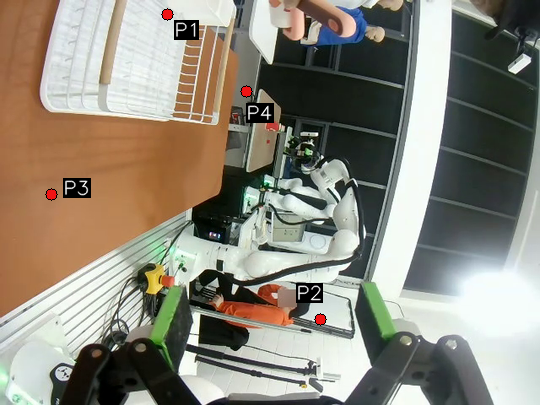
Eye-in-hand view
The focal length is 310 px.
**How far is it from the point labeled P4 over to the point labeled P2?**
3.37 m.

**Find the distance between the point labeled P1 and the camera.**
0.57 m.

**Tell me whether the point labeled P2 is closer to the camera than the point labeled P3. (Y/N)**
N.

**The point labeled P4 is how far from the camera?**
4.37 m.

